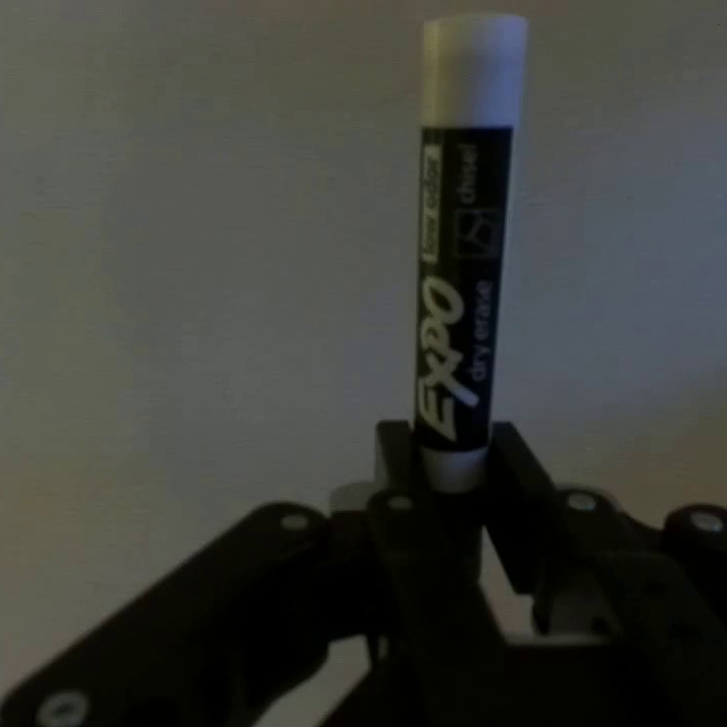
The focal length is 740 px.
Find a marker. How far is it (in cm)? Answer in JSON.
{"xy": [475, 43], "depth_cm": 12.1}
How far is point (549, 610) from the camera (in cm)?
12.6
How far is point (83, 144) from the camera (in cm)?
21.5
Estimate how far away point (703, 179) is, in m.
0.201
